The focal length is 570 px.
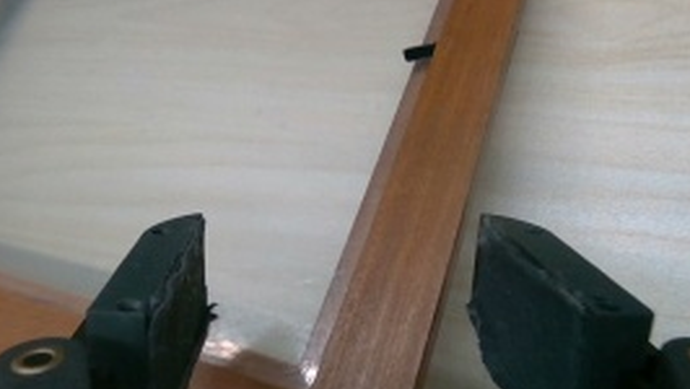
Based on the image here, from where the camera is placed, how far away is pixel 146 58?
22.4 centimetres

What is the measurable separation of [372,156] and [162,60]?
0.336ft

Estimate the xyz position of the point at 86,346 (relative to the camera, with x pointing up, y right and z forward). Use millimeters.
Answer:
(-19, -32, 66)

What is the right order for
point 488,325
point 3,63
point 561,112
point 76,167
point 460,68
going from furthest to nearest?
point 3,63, point 76,167, point 561,112, point 460,68, point 488,325

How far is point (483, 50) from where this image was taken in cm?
14.2

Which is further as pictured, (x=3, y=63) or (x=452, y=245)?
(x=3, y=63)

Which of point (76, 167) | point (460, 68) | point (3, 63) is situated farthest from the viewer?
point (3, 63)

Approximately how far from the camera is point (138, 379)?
6.8 centimetres

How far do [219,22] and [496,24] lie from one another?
0.118 metres

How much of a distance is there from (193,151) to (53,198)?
60 mm

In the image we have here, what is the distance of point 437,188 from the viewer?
0.120m

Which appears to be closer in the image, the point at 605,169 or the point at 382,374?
the point at 382,374

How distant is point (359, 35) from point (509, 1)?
2.36 inches

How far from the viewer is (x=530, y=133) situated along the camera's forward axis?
0.164m

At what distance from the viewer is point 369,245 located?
0.378ft

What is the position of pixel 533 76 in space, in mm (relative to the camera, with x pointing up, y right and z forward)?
(34, 54, 172)

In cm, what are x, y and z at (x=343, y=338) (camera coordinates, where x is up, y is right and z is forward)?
(-2.7, 0.0, 10.4)

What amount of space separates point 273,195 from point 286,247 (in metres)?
0.019

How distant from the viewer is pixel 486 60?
14.0 cm

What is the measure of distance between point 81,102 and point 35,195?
1.71 inches

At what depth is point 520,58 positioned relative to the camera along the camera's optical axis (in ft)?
0.579

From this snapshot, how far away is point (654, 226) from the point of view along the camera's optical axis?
0.143 m

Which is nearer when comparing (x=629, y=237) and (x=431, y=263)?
(x=431, y=263)
